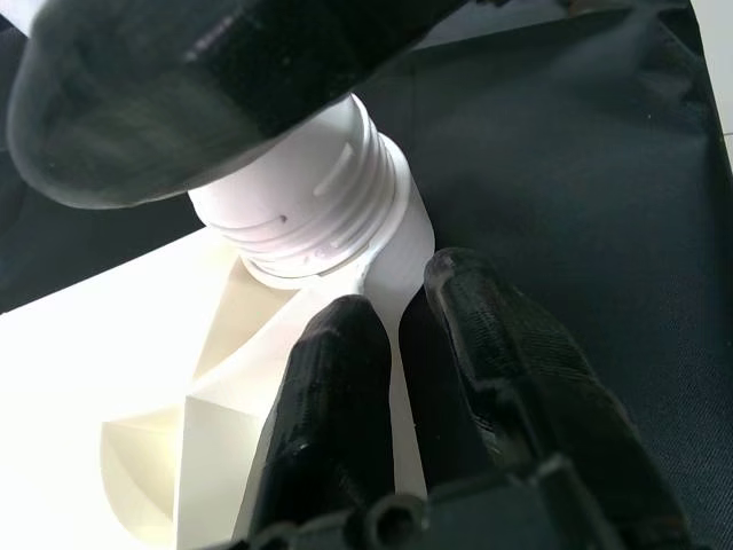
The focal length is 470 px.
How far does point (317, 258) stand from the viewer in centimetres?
11.2

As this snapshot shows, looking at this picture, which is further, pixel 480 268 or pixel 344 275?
pixel 344 275

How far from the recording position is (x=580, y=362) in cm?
6.2

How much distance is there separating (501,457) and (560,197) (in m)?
0.114

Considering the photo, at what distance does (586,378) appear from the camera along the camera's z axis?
0.197ft

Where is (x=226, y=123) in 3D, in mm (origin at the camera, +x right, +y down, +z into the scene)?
(-21, -22, 68)

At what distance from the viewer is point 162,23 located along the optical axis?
61mm

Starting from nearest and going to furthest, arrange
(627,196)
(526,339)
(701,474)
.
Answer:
(526,339)
(701,474)
(627,196)

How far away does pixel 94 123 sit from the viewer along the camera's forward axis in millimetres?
71

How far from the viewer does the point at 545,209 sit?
15.3 cm

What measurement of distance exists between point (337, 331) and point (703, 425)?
96mm

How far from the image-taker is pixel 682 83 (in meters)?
0.162

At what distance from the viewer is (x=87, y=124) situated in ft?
0.237

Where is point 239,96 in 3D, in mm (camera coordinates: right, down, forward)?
(-18, -24, 64)

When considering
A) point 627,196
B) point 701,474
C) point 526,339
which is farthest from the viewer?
point 627,196

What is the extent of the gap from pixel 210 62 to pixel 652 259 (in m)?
0.130

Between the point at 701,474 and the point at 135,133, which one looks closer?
the point at 135,133

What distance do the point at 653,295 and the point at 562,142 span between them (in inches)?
2.49

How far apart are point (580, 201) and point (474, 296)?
9.7cm

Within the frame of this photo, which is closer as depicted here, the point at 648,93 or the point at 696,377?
the point at 696,377

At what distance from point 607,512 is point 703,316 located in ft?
0.310

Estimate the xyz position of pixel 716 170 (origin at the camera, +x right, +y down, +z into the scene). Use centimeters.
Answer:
(10.7, -3.2, 14.5)

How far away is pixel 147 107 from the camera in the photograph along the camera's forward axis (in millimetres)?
67
